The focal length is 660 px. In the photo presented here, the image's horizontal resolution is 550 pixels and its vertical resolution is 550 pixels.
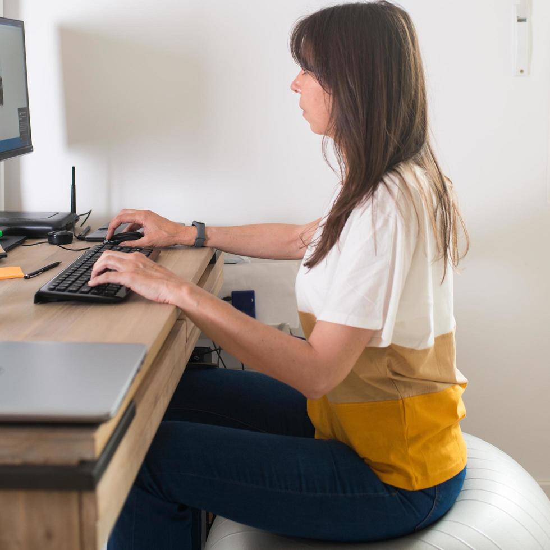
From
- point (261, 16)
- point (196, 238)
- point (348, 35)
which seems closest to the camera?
point (348, 35)

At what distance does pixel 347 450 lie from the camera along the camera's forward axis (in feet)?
3.51

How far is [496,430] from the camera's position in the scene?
202cm

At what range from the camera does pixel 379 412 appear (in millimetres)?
1049

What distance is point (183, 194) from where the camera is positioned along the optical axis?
6.13 feet

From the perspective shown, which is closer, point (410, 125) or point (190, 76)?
point (410, 125)

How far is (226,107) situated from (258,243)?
1.56ft

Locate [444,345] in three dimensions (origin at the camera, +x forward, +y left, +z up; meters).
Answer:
(1.10, -0.28, -0.12)

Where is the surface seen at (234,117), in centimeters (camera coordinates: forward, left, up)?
(182, 11, 44)

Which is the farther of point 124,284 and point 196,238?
point 196,238

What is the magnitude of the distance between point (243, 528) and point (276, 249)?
0.67 m

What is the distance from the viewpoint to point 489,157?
1.84m

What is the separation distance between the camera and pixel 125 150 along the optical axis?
1845 millimetres

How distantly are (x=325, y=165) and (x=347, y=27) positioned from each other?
0.81 m

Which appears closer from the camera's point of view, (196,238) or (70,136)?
(196,238)

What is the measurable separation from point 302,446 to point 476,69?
122 cm

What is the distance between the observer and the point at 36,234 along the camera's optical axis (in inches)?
62.9

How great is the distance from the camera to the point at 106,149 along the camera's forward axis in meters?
1.84

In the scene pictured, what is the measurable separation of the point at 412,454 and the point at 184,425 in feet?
1.21

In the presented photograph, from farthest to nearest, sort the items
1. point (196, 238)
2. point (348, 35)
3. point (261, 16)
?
point (261, 16), point (196, 238), point (348, 35)

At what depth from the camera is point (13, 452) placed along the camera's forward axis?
62 centimetres

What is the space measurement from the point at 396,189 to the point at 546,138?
3.46 ft

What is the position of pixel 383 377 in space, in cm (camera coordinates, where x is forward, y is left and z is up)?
(105, -17, -16)
